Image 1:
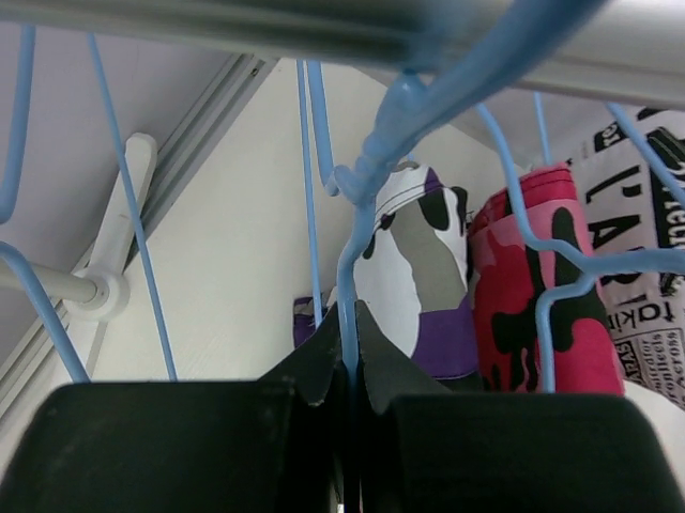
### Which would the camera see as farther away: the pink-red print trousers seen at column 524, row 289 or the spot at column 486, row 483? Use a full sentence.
Depth comparison of the pink-red print trousers seen at column 524, row 289 and the spot at column 486, row 483: the farther is the pink-red print trousers seen at column 524, row 289.

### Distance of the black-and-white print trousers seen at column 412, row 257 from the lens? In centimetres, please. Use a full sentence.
The distance from the camera to the black-and-white print trousers seen at column 412, row 257 is 25.2 centimetres.

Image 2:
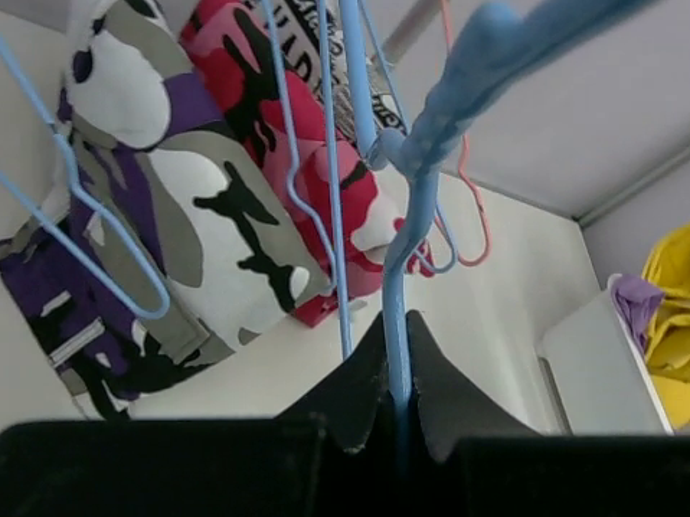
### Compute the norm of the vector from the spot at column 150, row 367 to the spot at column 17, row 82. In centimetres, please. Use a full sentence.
As the crow flies, the spot at column 150, row 367 to the spot at column 17, row 82 is 35.3 centimetres.

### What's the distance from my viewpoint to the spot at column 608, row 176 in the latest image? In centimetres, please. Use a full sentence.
The camera sees the spot at column 608, row 176 in the latest image at a depth of 101.8 centimetres.

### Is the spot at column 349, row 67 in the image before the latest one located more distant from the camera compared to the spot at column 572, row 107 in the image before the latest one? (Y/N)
Y

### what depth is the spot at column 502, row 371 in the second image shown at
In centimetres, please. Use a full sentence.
Measured from the camera, the spot at column 502, row 371 in the second image shown is 77.0 centimetres away.

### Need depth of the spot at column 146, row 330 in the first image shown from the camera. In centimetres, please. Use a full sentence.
The z-distance from the camera to the spot at column 146, row 330 in the first image shown is 45.7 centimetres.

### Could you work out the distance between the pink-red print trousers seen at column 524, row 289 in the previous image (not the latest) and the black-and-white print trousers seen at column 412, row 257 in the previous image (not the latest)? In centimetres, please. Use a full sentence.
The pink-red print trousers seen at column 524, row 289 in the previous image (not the latest) and the black-and-white print trousers seen at column 412, row 257 in the previous image (not the latest) are 8.4 centimetres apart.

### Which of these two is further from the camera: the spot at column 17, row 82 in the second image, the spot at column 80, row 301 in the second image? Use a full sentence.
Between the spot at column 80, row 301 in the second image and the spot at column 17, row 82 in the second image, the one that lies farther from the camera is the spot at column 17, row 82 in the second image.

